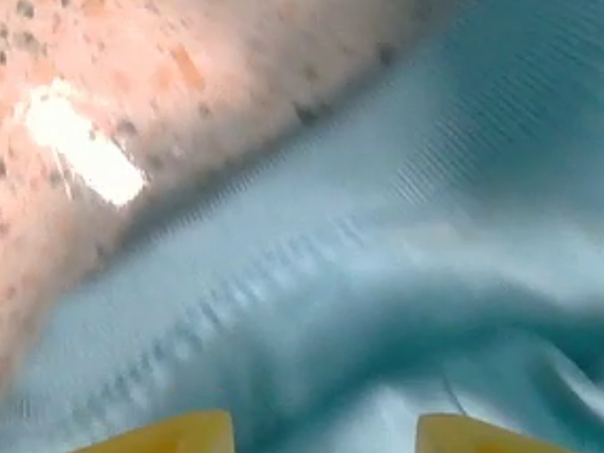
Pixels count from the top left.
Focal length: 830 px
Distance, the rumpled hem seen at (271, 303) to the spot at (315, 341) (inches)?
0.4 inches
How far is the spot at (243, 113) from me, looking through this camera (inches)?
5.1 inches
Given the spot at (313, 37) and the spot at (315, 341), return the one closer to the camera.
the spot at (313, 37)
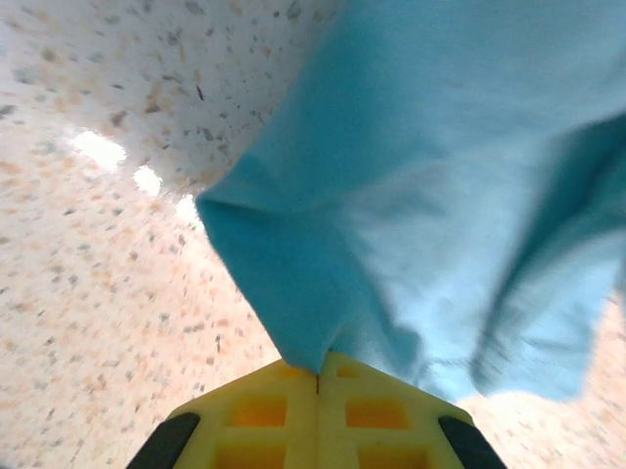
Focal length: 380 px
Distance, the spot at (348, 169) to the t-shirt seen at (411, 195) (inches)?
0.8 inches
How far is the t-shirt seen at (411, 195) from me, looking through this camera (inches)?
4.1 inches
Given the spot at (75, 414) and the spot at (578, 88), return the one closer to the camera.
the spot at (578, 88)
